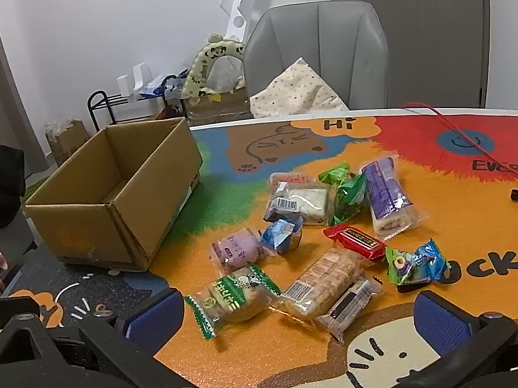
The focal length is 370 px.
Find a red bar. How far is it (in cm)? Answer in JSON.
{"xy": [356, 242], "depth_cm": 36.5}
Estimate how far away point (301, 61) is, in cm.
112.0
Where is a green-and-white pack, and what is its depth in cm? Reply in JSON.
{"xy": [233, 293], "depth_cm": 32.5}
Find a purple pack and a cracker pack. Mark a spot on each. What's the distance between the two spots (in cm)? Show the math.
Purple pack: at (236, 249), depth: about 37.4 cm
Cracker pack: at (324, 279), depth: about 32.3 cm
Gap across the image: about 8.9 cm
Depth gap = 37.4 - 32.3 = 5.1 cm
Total distance = sqrt(gap across the image^2 + depth gap^2) = sqrt(8.9^2 + 5.1^2) = 10.3 cm
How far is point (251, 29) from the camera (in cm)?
183.2
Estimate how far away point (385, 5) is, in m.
1.72
